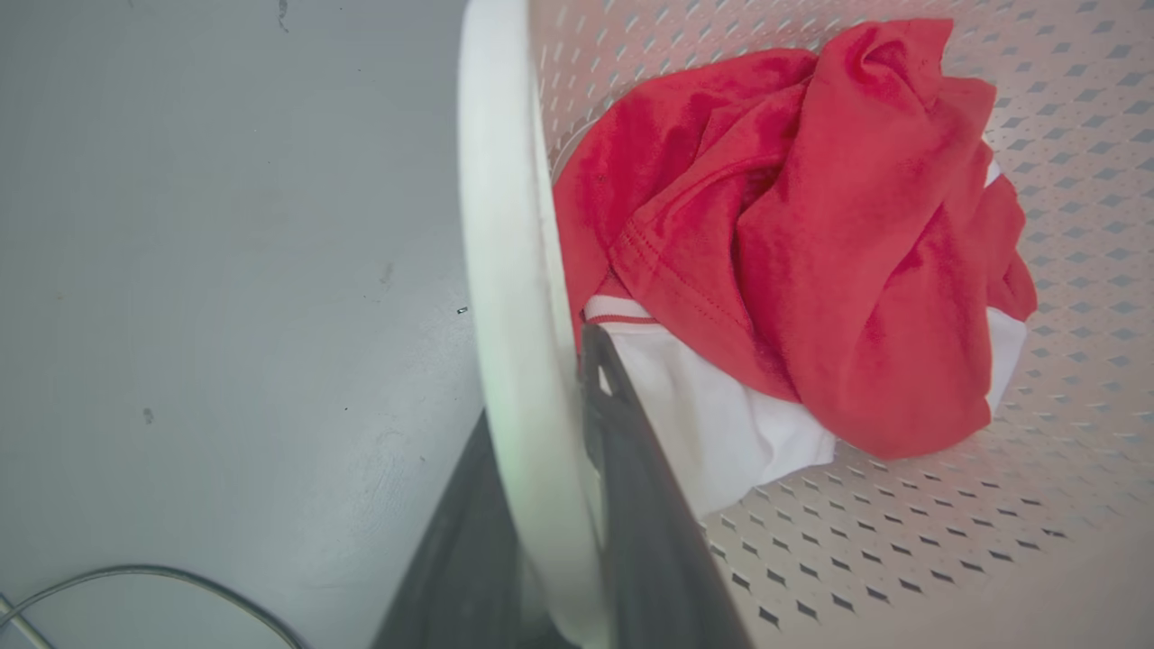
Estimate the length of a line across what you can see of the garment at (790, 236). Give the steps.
Physical size ~ 16.6 cm
Edges: (748, 55), (838, 435)
Size in the image = sqrt((838 - 748)**2 + (435 - 55)**2) = 391 px
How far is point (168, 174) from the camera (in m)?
0.197
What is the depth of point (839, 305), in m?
0.160
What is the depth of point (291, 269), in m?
0.201
